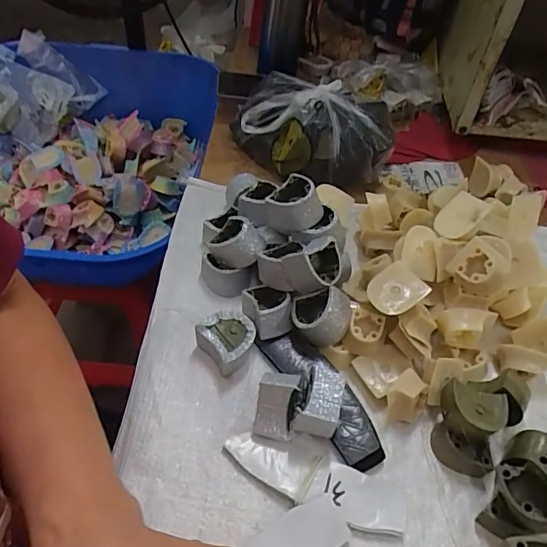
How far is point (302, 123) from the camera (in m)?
0.559
